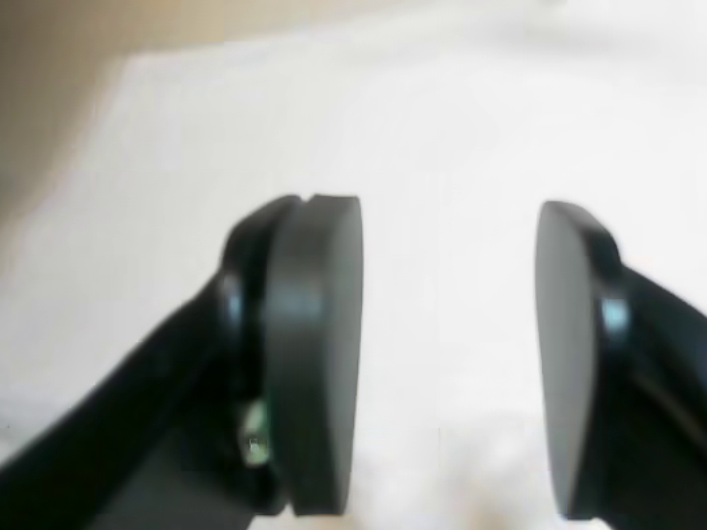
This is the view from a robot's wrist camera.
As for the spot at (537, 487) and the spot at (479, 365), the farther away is the spot at (479, 365).
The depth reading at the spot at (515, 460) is 27cm.
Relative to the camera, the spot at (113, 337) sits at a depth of 46cm.
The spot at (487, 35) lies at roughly 40cm from the camera.
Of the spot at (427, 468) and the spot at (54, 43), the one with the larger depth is the spot at (54, 43).
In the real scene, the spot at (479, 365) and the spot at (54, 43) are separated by 63cm, point to point.
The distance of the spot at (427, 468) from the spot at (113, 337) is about 24cm.
